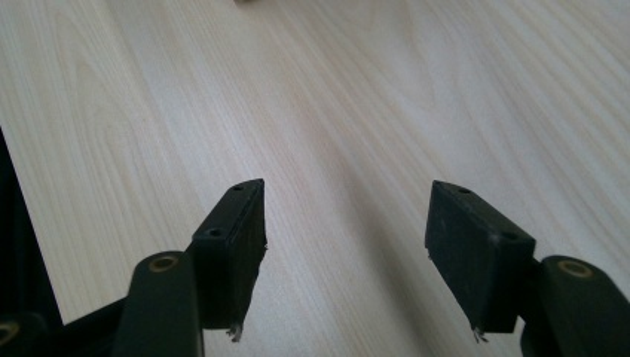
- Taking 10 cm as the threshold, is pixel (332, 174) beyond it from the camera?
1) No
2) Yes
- 2
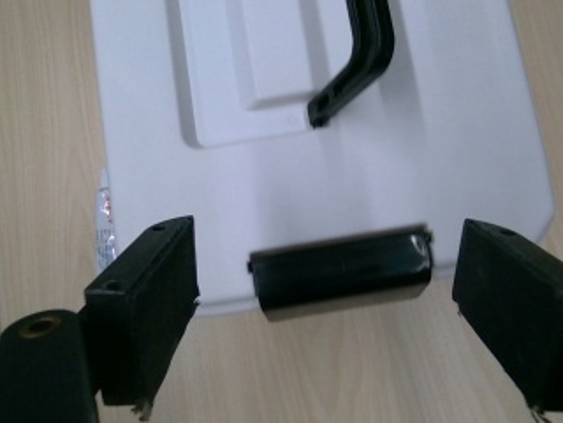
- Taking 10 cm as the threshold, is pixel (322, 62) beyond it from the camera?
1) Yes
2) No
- 1
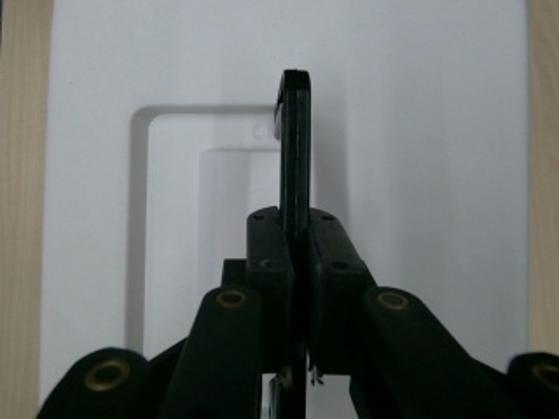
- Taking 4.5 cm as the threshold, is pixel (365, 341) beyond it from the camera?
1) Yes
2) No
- 1
